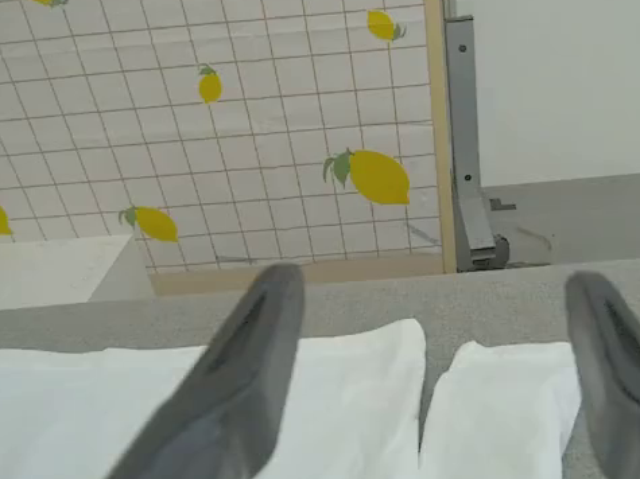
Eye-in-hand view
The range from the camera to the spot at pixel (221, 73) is 88 cm.
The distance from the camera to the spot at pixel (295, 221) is 99 cm.
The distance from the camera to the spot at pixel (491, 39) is 97 cm.
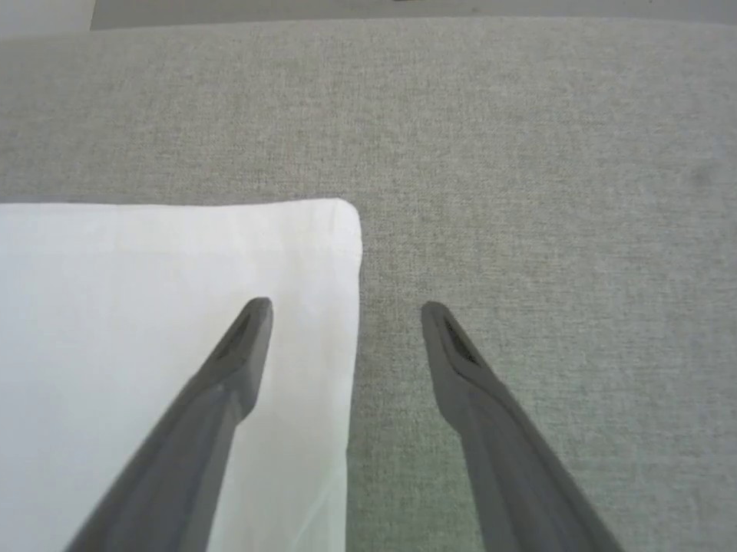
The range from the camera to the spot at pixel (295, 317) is 11 cm.
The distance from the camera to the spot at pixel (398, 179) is 13 cm.
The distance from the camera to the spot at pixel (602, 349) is 12 cm.
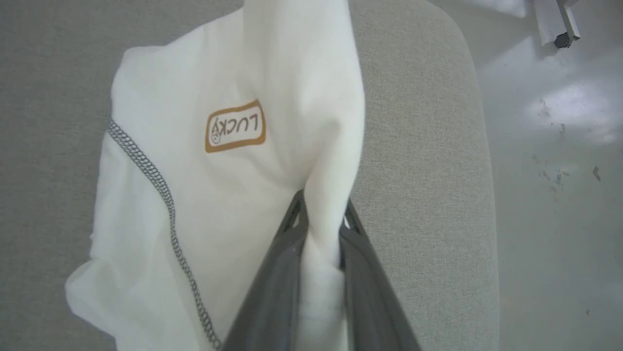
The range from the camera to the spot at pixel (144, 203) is 14 cm.
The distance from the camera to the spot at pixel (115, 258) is 14 cm.
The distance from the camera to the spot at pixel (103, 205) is 14 cm.
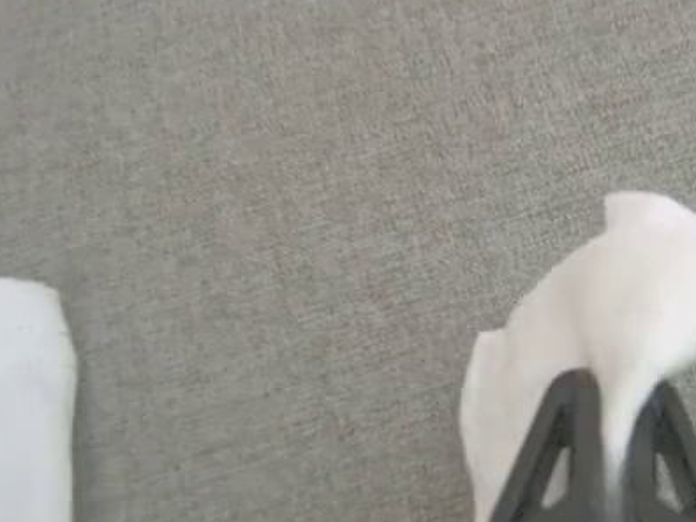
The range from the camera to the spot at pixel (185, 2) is 20 cm.
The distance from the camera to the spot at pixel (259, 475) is 15 cm.
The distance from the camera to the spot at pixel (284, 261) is 16 cm.
